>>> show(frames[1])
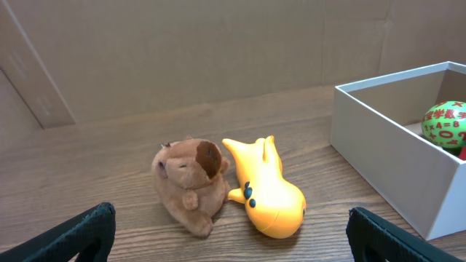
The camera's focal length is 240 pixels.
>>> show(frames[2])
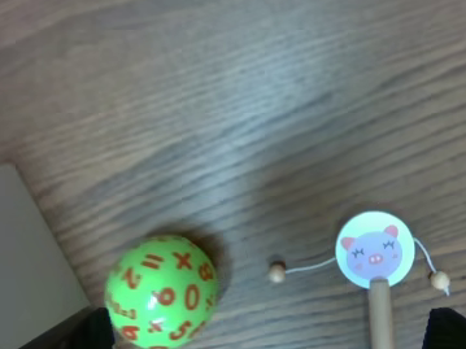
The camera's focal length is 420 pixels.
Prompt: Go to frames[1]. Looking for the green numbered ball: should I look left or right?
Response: right

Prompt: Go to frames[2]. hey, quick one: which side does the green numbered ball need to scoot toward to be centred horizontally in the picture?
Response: right

